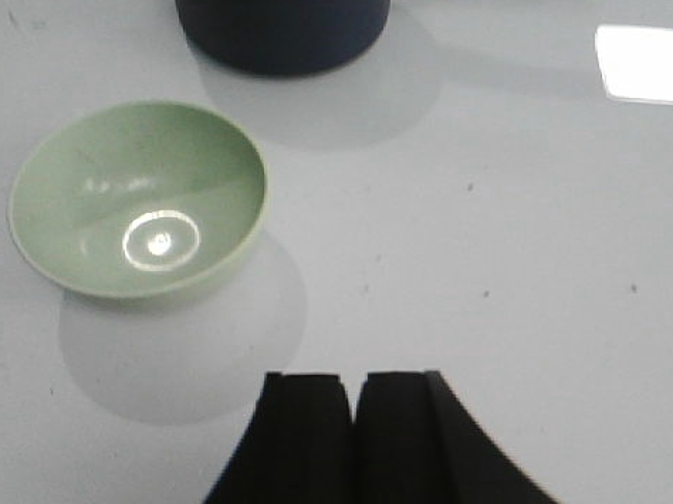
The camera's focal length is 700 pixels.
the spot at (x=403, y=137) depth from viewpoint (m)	0.48
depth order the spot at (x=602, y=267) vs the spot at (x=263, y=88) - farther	spot at (x=263, y=88)
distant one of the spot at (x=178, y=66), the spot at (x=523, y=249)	spot at (x=178, y=66)
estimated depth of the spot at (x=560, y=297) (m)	0.42
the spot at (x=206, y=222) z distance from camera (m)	0.44
